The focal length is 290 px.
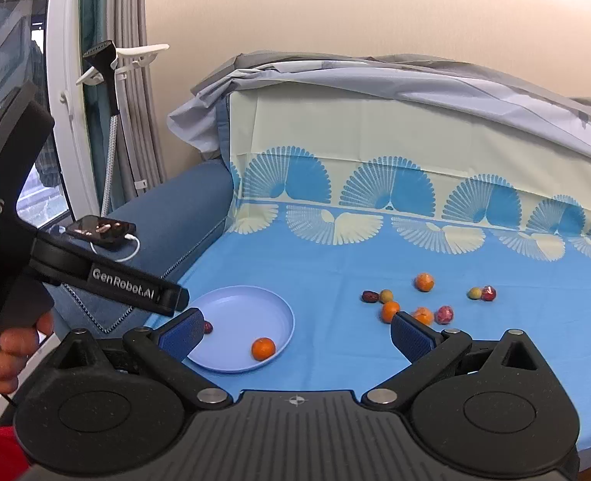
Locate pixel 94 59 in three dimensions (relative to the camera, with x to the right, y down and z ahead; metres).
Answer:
(-0.641, -0.578, 0.611)

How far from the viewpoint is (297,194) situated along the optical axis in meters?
0.839

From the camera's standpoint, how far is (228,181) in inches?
33.03

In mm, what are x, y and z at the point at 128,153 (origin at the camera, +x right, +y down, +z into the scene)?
(-606, -319, 890)

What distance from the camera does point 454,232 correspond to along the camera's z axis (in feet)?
2.338

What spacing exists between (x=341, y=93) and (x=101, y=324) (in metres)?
0.787

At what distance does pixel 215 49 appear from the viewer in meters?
0.892

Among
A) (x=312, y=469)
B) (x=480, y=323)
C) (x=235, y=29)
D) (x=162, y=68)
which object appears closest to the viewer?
(x=312, y=469)

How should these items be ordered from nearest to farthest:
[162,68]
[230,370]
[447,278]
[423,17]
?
1. [230,370]
2. [447,278]
3. [423,17]
4. [162,68]

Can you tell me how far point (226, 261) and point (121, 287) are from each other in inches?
21.62

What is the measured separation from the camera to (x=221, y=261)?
0.670 metres

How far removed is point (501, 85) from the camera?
0.586 m

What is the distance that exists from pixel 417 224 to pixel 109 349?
2.602 feet

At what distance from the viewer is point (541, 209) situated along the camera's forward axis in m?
0.648

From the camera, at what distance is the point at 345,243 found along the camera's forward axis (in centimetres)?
71.0

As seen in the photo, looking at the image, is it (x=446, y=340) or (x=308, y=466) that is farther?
(x=446, y=340)

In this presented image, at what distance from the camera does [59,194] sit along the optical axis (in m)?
1.880

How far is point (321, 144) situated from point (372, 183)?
18.0 cm

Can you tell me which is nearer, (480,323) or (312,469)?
(312,469)

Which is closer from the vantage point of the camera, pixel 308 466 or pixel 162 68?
pixel 308 466

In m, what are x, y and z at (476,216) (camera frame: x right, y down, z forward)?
(0.532, -0.073, 0.728)

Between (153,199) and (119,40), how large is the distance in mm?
780

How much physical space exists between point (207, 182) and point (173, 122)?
273 mm
